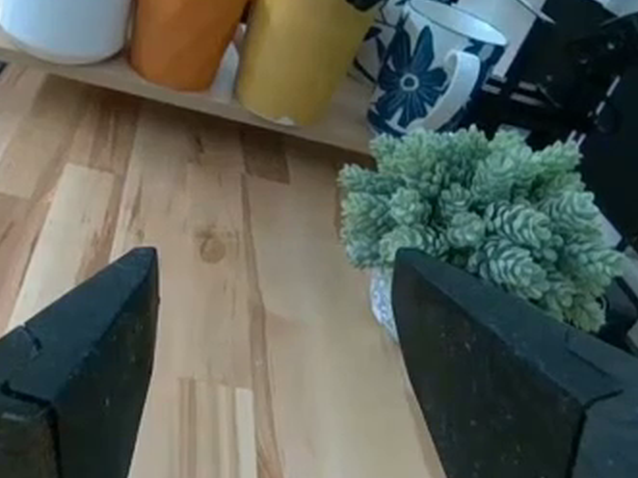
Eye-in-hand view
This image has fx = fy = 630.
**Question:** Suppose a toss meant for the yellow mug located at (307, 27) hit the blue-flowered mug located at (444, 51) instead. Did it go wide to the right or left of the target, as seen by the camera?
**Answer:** Right

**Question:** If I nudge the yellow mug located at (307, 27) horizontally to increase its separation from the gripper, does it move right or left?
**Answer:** Right

